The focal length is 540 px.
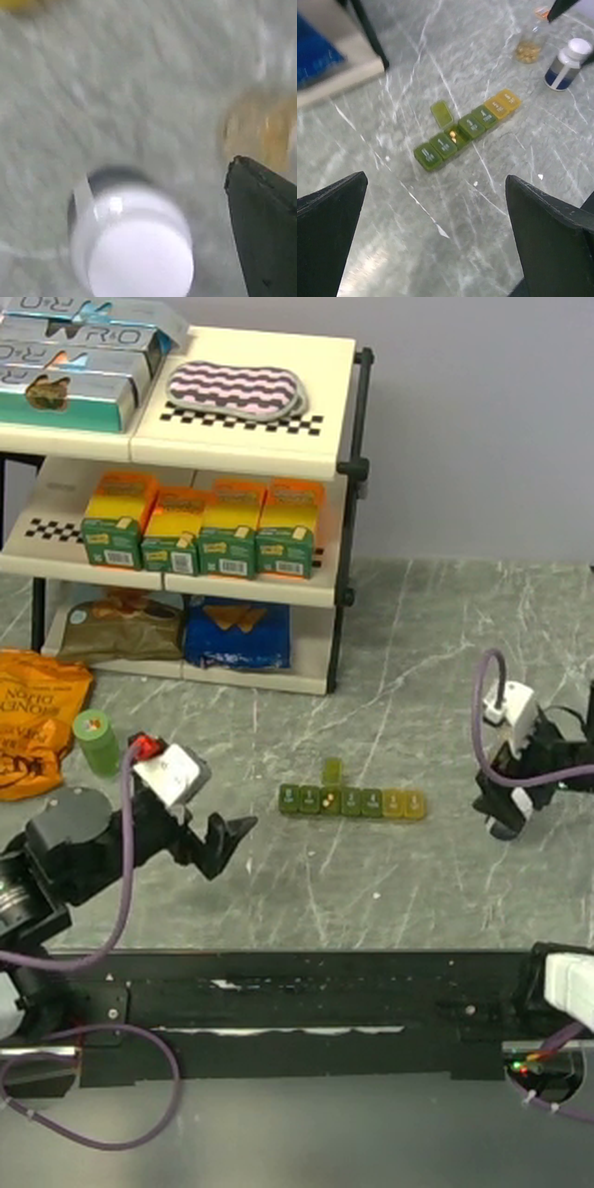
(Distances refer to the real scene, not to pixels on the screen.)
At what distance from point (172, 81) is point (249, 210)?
0.16 m

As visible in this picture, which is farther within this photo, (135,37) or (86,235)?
(135,37)

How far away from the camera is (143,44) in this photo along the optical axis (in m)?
0.28

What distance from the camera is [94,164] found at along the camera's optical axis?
279mm

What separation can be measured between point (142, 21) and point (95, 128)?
0.06 meters

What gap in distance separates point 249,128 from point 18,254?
0.13m

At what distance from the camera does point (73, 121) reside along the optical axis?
0.27 meters

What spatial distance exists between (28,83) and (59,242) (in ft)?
0.28

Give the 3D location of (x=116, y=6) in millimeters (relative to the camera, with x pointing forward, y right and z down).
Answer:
(271, -17, -73)

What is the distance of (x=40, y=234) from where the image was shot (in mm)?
279

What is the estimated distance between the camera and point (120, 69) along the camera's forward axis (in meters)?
0.28

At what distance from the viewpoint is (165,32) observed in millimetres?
277

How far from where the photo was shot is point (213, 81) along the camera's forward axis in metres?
0.28

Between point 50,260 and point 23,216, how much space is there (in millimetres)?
27

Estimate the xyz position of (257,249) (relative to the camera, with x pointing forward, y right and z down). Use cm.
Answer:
(12.5, 2.4, 2.2)

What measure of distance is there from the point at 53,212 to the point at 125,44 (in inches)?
3.70

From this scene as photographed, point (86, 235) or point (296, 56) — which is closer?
point (86, 235)

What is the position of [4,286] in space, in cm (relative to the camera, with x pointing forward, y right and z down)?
(27.9, -7.4, 7.1)

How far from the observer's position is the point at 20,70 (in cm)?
26.7

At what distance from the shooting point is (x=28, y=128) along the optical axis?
27.1cm
